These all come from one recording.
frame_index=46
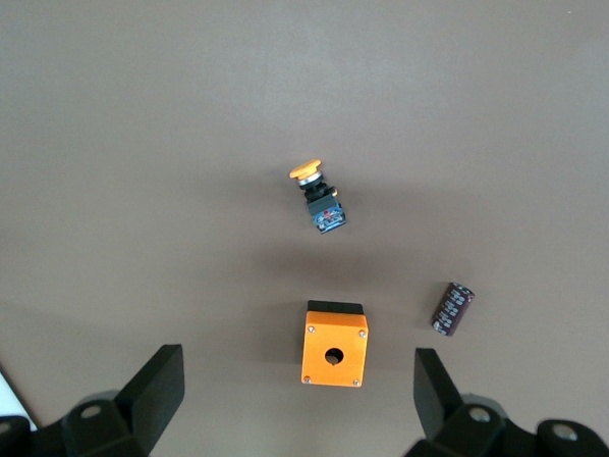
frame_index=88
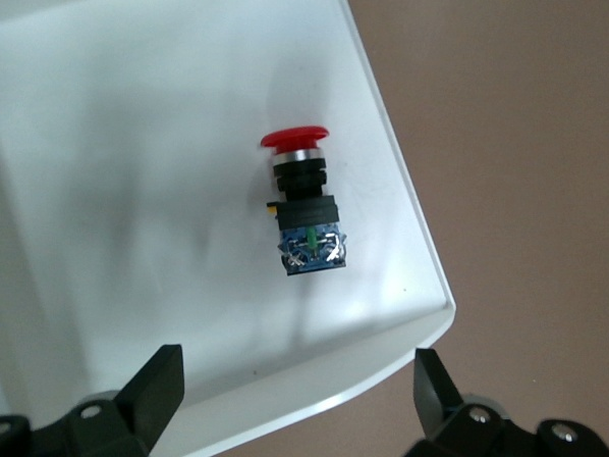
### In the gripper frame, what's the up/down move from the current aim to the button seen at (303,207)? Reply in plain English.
Jog 5.6 centimeters up.

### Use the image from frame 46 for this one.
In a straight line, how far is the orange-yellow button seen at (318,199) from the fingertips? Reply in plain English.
29.5 centimeters, roughly.

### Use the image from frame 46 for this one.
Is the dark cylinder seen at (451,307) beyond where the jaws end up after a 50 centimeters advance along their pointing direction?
No.

